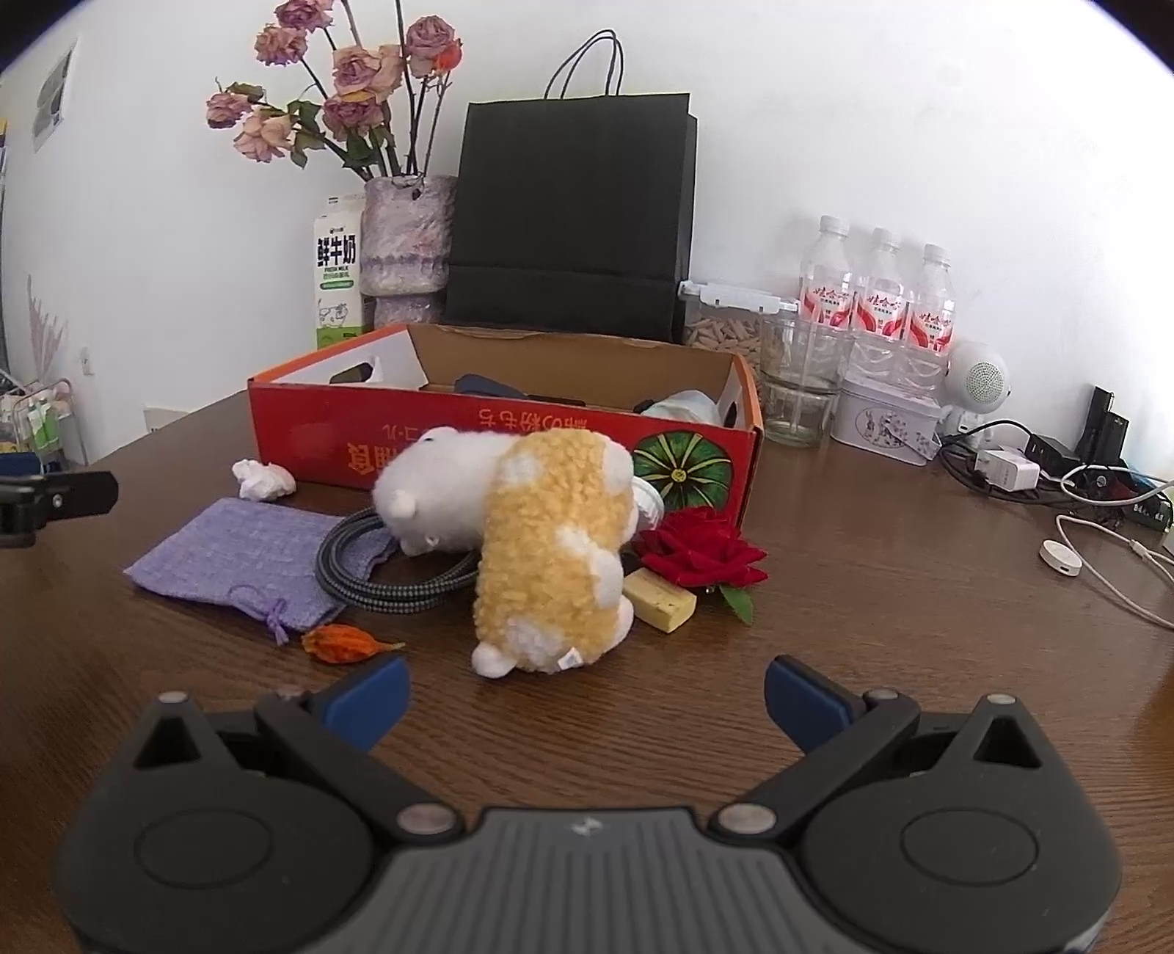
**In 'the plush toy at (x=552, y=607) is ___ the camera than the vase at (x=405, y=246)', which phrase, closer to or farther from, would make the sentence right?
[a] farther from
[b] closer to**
b

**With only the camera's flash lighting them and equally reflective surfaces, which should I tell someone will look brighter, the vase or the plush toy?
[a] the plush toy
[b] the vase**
a

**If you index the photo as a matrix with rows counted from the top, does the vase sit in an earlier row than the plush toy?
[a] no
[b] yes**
b

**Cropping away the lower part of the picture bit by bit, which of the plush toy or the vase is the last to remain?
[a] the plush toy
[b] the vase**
b

